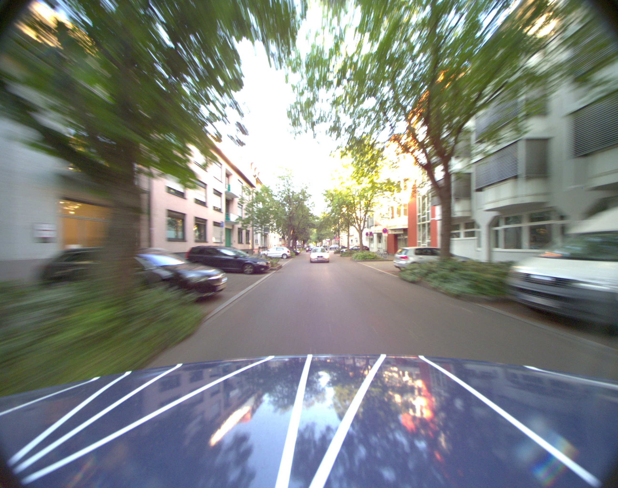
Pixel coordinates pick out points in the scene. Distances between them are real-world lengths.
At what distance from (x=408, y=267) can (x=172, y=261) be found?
9.87m

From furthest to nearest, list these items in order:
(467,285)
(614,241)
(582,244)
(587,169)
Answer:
(587,169)
(467,285)
(582,244)
(614,241)

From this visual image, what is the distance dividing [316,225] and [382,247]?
13.7 m

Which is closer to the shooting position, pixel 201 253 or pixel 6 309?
pixel 6 309

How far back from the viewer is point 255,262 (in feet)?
39.0

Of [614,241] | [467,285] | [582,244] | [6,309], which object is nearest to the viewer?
[6,309]

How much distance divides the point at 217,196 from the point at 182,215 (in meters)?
6.17

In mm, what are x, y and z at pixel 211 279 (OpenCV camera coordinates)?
(-2746, 930, 6021)

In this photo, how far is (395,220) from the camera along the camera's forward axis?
2583cm

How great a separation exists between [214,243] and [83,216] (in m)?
9.29

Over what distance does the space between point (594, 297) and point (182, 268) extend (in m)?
9.15

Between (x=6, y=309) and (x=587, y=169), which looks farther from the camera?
(x=587, y=169)

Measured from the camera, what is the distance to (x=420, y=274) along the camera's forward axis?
8906 millimetres

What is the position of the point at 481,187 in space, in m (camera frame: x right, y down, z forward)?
(9.71, -3.35, 12.31)

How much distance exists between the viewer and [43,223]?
7270mm

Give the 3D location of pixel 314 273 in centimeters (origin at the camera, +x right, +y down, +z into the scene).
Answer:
(26, 163, 1330)

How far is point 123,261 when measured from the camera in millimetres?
3084

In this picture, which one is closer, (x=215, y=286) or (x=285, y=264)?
(x=215, y=286)

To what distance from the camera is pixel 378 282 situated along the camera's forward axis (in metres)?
10.1

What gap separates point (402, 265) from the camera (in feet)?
38.8

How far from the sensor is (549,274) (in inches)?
169

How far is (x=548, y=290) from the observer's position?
4.07m

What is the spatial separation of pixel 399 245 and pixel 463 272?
889 inches
